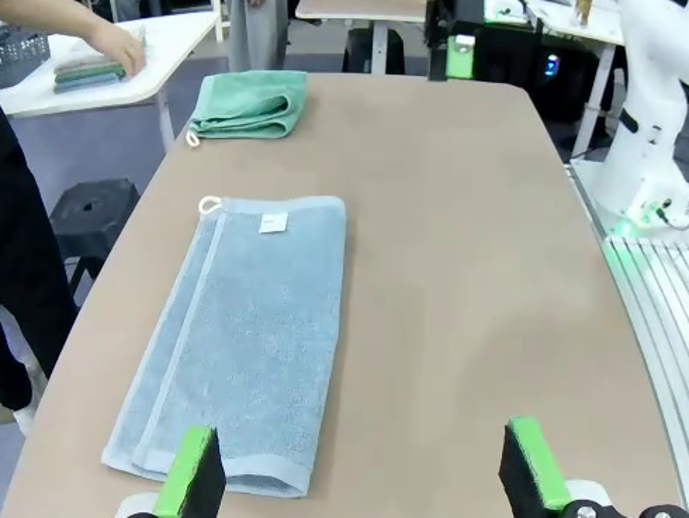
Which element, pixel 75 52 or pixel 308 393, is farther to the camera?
pixel 75 52

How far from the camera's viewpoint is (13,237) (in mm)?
737

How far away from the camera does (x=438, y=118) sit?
2.643ft

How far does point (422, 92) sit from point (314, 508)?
2.414ft

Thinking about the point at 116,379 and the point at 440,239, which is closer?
the point at 116,379

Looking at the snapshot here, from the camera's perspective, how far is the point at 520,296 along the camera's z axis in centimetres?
52.2

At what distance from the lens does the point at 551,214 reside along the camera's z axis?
2.051 feet

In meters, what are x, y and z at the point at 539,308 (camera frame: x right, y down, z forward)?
(0.205, 0.051, 0.509)

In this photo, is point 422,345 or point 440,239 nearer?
point 422,345

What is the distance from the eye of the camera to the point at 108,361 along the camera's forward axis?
0.461 m

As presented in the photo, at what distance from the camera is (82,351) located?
470mm

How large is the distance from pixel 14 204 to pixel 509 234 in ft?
2.473

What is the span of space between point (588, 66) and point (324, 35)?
1.867 metres

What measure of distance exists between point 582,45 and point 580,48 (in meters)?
0.029

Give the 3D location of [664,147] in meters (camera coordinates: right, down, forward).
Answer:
(0.543, -0.201, 0.742)

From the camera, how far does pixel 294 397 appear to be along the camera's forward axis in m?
0.429

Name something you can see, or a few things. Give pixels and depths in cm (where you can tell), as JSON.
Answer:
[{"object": "dark mesh basket", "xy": [4, 48]}, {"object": "table", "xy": [363, 476], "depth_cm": 38.0}]

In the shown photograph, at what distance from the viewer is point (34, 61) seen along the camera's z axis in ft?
3.676
